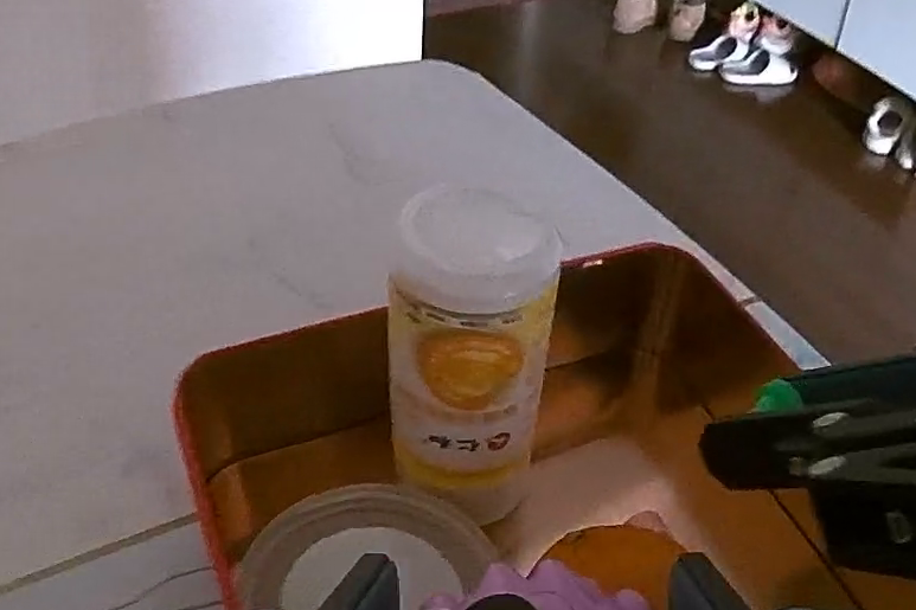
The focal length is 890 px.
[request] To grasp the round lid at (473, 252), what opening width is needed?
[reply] Somewhere near 0.04 m.
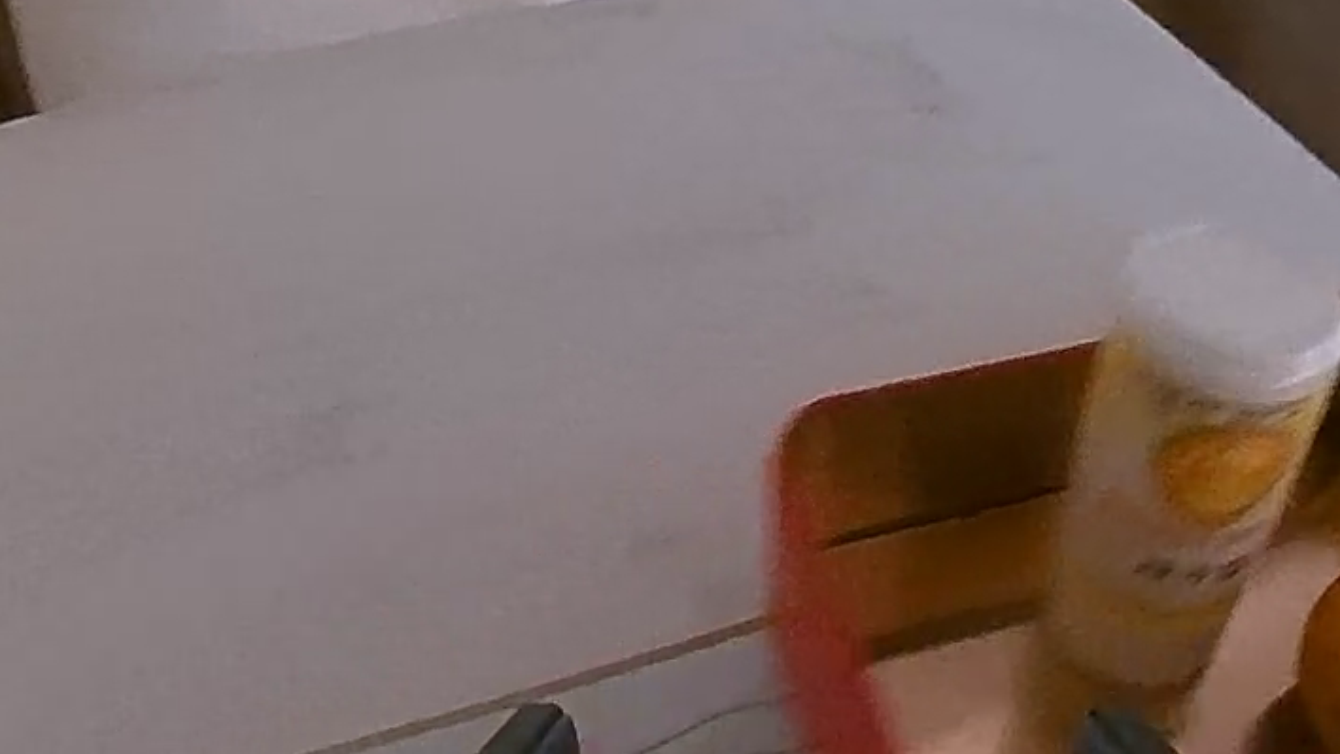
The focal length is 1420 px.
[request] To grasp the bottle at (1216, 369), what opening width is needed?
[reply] Somewhere near 0.05 m.
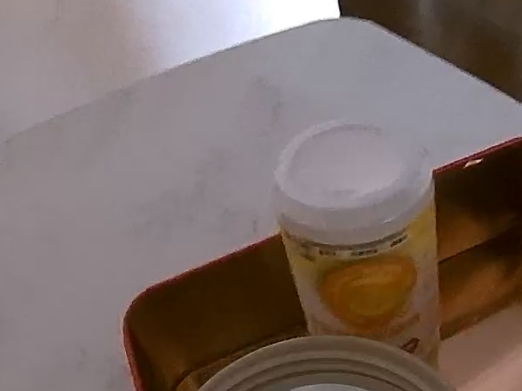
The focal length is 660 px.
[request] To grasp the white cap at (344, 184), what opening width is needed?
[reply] Somewhere near 0.04 m.
